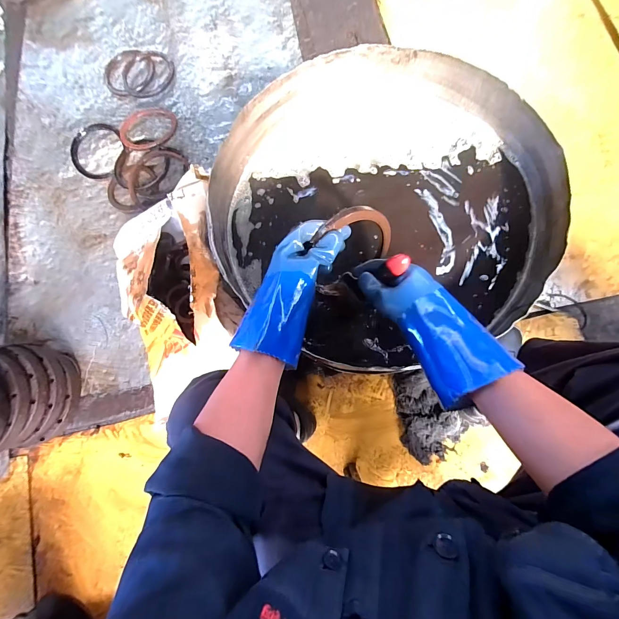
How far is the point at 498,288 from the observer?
1.758 ft

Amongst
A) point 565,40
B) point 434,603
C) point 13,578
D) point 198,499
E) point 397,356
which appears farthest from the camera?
point 565,40

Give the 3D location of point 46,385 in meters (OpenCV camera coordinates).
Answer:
(-0.591, 0.170, 0.700)

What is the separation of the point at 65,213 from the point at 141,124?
1.093 feet

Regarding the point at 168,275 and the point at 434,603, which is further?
the point at 168,275

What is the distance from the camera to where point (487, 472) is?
0.736 metres

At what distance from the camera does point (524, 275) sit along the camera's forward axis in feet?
1.749

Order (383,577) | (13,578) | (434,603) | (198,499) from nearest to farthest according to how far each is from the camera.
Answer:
1. (434,603)
2. (383,577)
3. (198,499)
4. (13,578)

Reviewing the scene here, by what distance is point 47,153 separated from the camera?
2.856ft

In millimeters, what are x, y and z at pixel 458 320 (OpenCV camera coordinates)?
(168, 12, 351)

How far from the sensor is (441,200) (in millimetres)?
569

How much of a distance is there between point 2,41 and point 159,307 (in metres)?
1.091

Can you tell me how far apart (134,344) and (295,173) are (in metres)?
0.592

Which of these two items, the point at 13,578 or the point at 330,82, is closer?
the point at 330,82

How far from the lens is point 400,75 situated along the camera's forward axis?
0.565 m

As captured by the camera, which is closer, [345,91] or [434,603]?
[434,603]

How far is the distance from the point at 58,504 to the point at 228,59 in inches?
51.68

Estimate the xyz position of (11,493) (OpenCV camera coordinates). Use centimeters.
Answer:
(-74.1, 45.6, 77.2)

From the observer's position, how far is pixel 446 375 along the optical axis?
33.3cm

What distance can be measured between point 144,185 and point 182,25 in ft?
1.745

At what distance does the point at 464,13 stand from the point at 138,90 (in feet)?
3.443

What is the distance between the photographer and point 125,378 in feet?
2.567

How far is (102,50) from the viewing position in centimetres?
96.5
